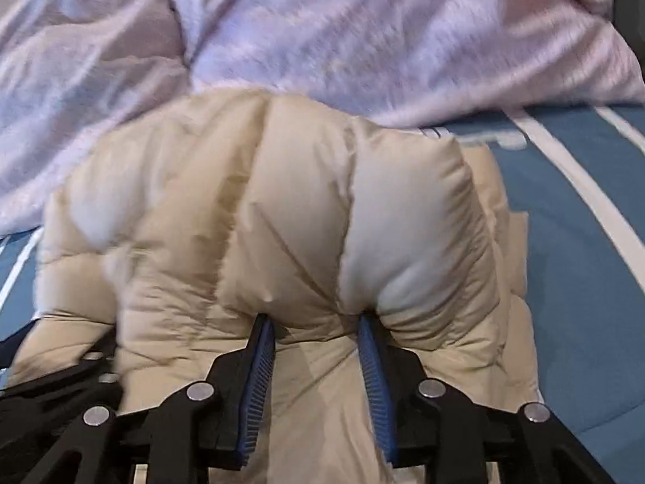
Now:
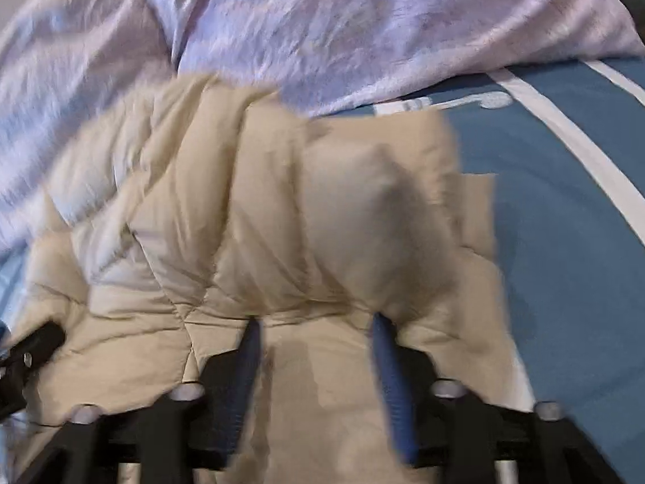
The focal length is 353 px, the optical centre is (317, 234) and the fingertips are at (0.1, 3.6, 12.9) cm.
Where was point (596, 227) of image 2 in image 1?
[603, 270]
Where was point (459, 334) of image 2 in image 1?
[496, 363]
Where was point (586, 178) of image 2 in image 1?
[592, 221]
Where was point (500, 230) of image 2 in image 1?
[524, 271]
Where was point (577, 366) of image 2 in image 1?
[586, 396]
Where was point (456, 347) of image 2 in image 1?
[495, 377]
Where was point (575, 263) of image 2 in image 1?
[588, 304]
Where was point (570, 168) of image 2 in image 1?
[579, 211]
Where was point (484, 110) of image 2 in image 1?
[501, 149]
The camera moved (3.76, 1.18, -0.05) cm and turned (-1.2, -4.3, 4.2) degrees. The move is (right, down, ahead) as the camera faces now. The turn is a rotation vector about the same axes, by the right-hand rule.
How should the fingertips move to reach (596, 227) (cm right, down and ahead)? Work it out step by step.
Same point in image 1: (603, 270)
Lens distortion: too large to triangulate
Depth by eye ≈ 16.1 cm
Right of the camera ≈ 16.5 cm
Down from the camera ≈ -0.4 cm
Offset = (right, down, depth) − fingertips = (16.5, -0.4, 16.1) − (0.1, 3.6, 12.9) = (16.4, -4.0, 3.2) cm
Between the fingers? no
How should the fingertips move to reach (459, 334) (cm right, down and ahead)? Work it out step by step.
Same point in image 1: (496, 363)
Lens distortion: too large to triangulate
Depth by eye ≈ 12.5 cm
Right of the camera ≈ 5.5 cm
Down from the camera ≈ 3.9 cm
Offset = (right, down, depth) − fingertips = (5.5, 3.9, 12.5) − (0.1, 3.6, 12.9) = (5.4, 0.3, -0.4) cm
Between the fingers? no
